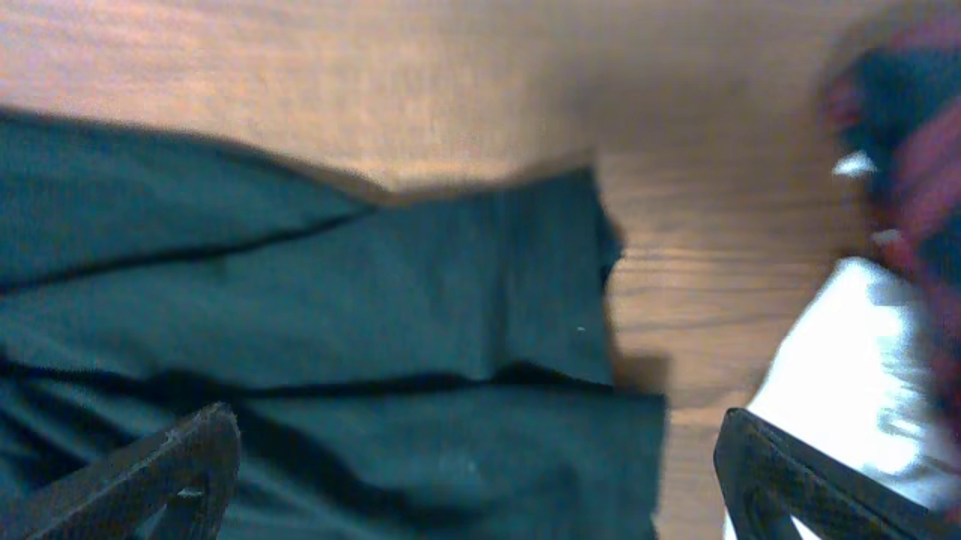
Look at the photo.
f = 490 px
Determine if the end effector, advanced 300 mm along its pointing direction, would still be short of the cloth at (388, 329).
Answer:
no
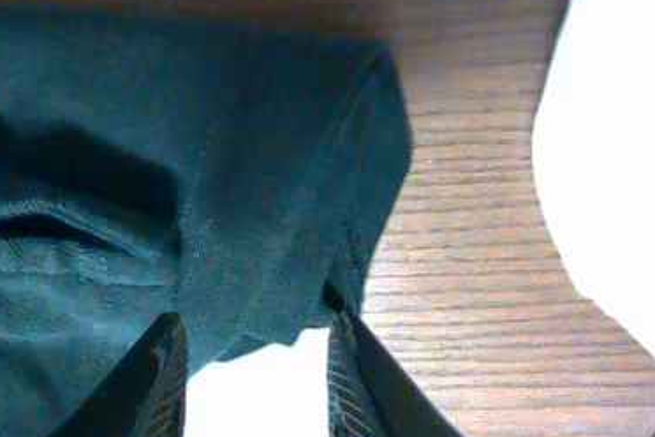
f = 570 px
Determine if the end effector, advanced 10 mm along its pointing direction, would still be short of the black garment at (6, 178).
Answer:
yes
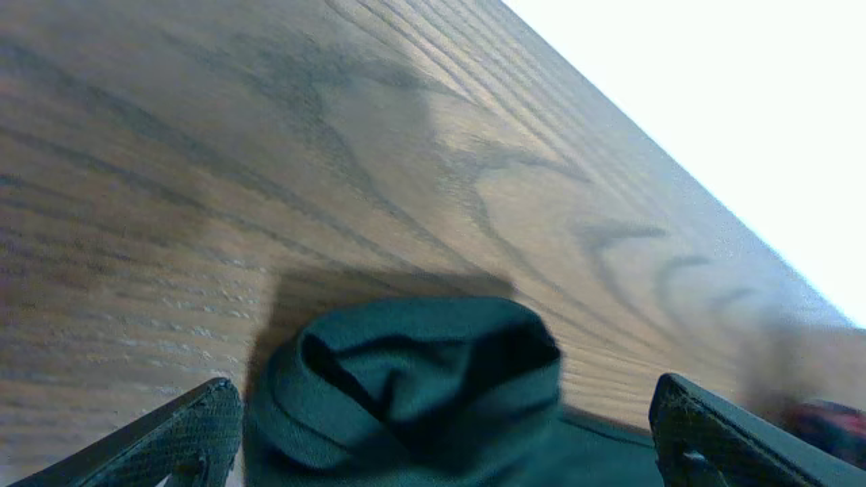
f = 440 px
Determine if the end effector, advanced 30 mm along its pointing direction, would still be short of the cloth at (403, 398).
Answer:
yes
